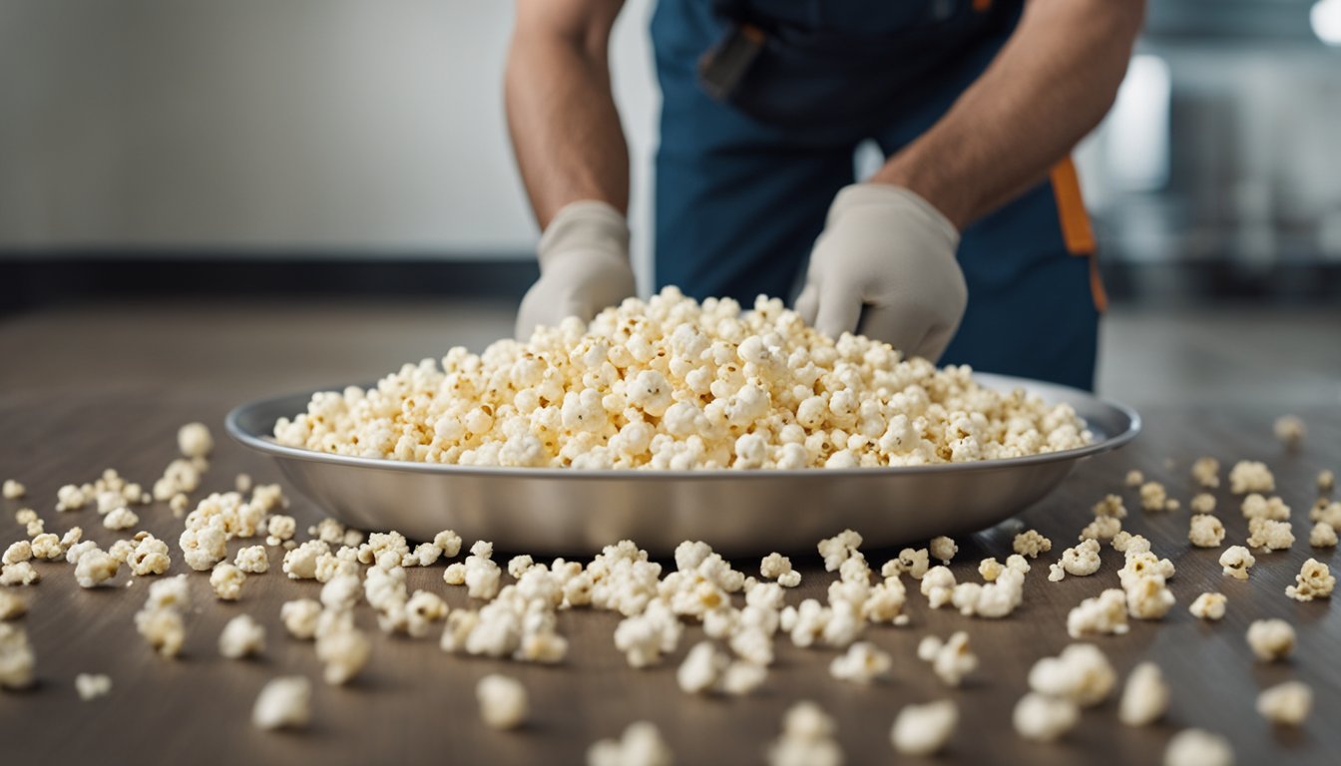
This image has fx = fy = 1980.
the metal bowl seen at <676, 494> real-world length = 17.2 inches
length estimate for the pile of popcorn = 16.1 inches
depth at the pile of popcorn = 38.4 inches
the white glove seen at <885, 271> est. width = 4.3 inches
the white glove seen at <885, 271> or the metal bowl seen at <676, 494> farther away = the white glove
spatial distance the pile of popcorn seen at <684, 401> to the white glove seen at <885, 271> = 10.9 inches
